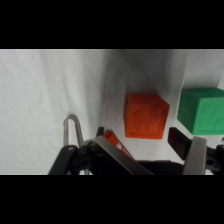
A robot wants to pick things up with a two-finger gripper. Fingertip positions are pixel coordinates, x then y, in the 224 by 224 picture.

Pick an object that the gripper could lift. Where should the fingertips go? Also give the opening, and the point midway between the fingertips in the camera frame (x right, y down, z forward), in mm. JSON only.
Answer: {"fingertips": [[115, 112], [170, 114]], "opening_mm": 89, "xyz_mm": [50, 0, 199]}

